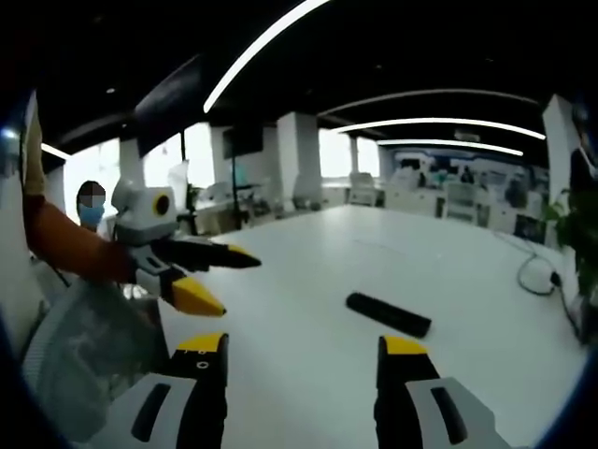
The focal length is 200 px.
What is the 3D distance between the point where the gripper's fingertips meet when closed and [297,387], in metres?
0.123

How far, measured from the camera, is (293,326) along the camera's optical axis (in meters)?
0.280

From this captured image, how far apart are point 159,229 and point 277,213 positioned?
2.504 meters

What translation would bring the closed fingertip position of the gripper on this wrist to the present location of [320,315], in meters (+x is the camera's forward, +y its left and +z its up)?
(0.173, -0.019, -0.066)

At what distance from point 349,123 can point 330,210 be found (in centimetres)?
440.4

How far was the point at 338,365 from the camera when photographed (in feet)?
0.671

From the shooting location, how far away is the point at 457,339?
0.640 feet

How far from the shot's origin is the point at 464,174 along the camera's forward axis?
2971 millimetres

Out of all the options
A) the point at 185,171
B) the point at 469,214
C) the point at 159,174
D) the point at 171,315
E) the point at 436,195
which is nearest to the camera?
the point at 171,315

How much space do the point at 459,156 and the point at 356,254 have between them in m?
4.736

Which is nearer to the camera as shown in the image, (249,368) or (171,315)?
(249,368)

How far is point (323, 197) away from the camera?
3353 mm

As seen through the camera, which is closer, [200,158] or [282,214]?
[282,214]

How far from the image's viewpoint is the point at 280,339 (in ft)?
0.839

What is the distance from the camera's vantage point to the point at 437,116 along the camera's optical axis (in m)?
3.083

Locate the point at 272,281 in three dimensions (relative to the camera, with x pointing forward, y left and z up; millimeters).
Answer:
(415, 61, -88)

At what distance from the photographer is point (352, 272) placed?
428 millimetres

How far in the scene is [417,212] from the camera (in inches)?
93.77

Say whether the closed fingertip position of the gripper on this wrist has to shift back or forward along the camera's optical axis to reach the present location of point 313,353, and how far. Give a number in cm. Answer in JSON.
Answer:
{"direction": "forward", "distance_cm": 10.0}

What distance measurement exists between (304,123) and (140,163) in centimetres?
349.0

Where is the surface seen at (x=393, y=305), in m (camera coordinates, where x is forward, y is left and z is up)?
(0.286, -0.152, -0.107)

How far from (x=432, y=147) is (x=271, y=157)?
3.849m

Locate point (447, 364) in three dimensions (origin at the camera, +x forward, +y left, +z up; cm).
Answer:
(16.2, -18.7, -15.9)

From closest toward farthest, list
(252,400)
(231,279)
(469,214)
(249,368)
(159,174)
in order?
(252,400) < (249,368) < (231,279) < (469,214) < (159,174)

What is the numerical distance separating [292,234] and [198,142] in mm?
3640

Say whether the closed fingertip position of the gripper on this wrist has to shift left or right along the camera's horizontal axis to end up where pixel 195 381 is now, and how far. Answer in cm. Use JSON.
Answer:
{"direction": "left", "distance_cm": 5.4}

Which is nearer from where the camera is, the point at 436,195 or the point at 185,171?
the point at 185,171
